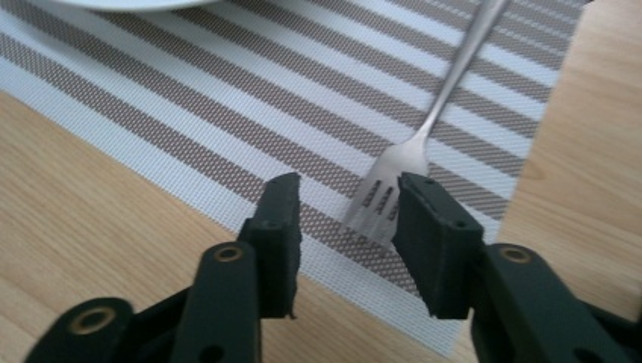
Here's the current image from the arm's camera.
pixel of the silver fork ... (423, 129)
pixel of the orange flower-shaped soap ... Not found.
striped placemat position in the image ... (188, 91)
